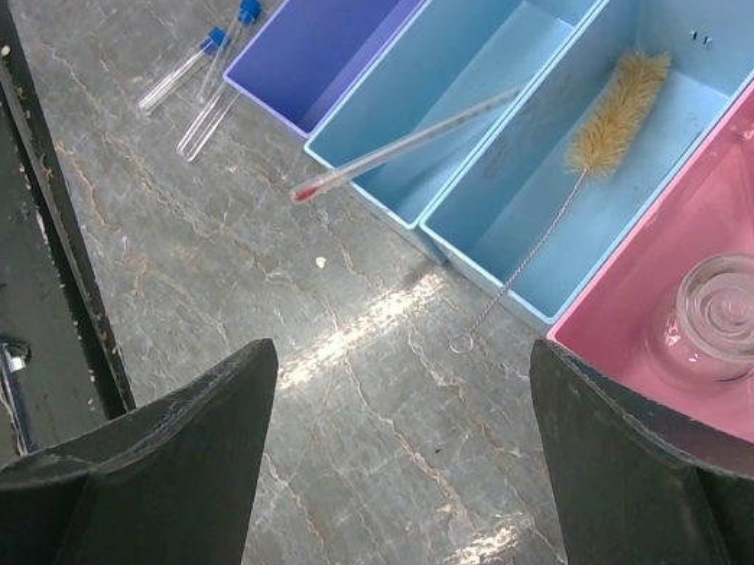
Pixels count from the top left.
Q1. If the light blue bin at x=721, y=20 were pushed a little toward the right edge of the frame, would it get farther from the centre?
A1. Yes

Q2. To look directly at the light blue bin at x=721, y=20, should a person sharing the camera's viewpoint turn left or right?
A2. Right

